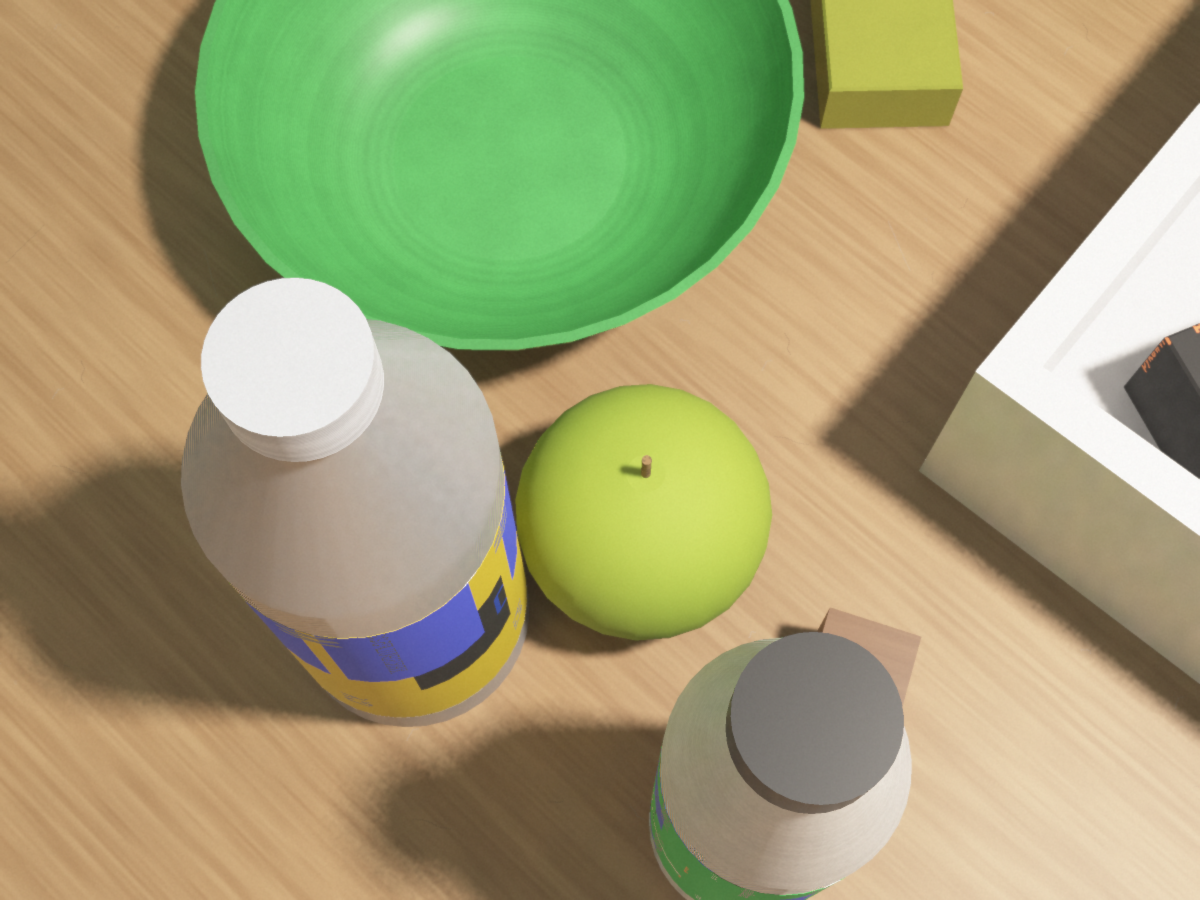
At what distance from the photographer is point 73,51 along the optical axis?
0.504 meters

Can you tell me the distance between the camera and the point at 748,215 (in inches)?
16.74

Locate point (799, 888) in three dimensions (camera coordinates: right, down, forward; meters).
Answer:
(0.039, 0.087, 0.304)

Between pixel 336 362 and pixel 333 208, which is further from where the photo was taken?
pixel 333 208

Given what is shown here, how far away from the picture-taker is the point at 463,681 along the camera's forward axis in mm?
396

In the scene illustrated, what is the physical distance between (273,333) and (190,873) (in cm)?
20.5

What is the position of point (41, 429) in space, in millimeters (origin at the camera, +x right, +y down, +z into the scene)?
(-167, -6, 458)

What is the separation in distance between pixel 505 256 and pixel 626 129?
0.191 feet

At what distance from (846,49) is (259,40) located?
17.9cm

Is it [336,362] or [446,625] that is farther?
[446,625]

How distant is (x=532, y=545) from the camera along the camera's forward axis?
15.70 inches

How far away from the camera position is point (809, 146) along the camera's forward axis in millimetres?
490

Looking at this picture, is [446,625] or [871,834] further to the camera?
[446,625]

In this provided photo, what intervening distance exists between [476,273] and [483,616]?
0.143 meters

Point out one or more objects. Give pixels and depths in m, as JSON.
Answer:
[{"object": "bottle", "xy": [357, 502], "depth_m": 0.290}]

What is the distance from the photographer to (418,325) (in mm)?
434

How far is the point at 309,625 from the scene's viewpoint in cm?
31.7

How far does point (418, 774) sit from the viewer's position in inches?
16.65
